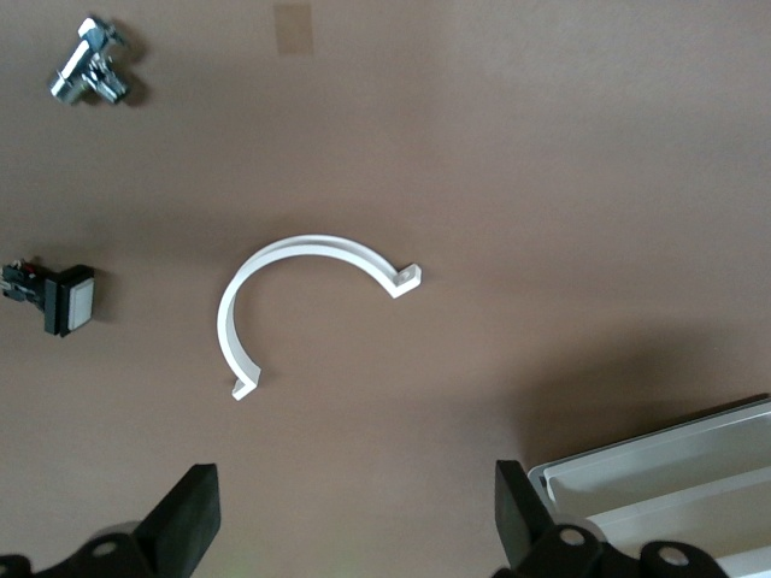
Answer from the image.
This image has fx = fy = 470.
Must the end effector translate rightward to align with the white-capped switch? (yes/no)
no

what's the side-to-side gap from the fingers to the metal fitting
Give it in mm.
179 to the left

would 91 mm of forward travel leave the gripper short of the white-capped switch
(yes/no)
yes

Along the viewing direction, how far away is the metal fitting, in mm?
293

